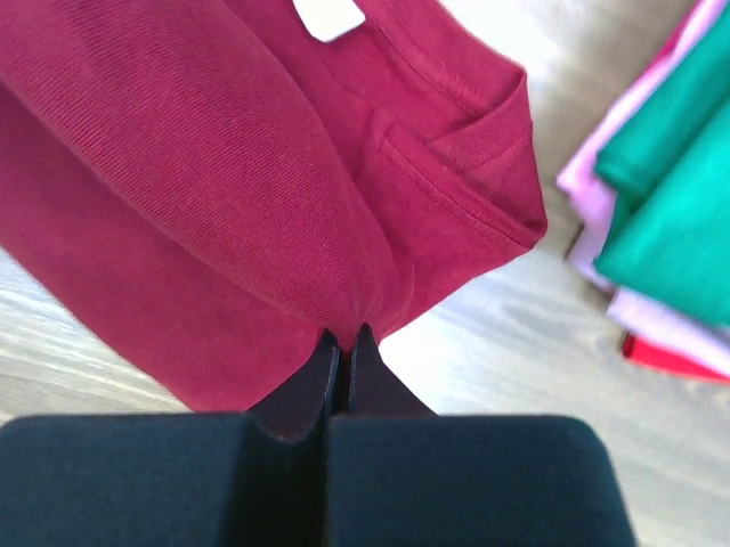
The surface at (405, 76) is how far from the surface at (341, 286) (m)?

0.110 meters.

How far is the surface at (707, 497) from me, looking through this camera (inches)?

11.0 inches.

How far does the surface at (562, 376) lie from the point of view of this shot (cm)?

24.8 centimeters.

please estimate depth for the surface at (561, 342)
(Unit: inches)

9.5 inches.

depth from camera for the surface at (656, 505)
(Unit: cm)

27.8 centimeters.

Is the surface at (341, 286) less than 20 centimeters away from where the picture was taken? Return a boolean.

True

